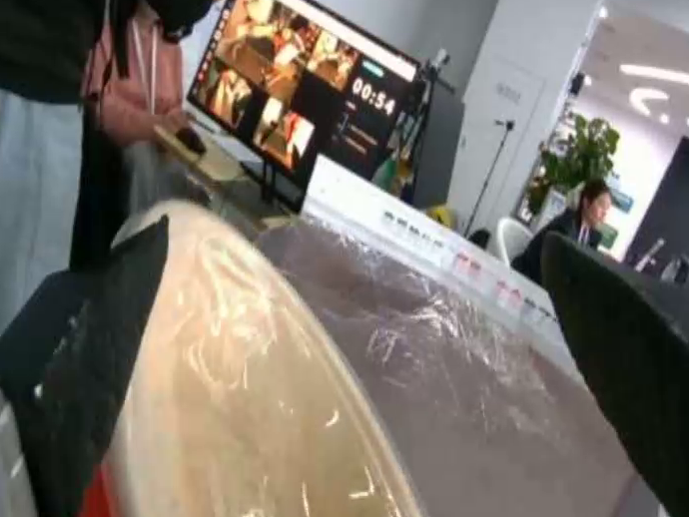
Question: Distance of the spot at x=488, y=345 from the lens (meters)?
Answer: 0.377

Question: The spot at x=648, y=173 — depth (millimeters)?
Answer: 5285

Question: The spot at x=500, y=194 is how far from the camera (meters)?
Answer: 5.451

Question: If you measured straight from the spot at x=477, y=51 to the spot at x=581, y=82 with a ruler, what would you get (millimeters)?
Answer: 1117

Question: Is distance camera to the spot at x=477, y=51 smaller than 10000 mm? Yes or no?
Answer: Yes

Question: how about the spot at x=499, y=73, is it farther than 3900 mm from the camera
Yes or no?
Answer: Yes

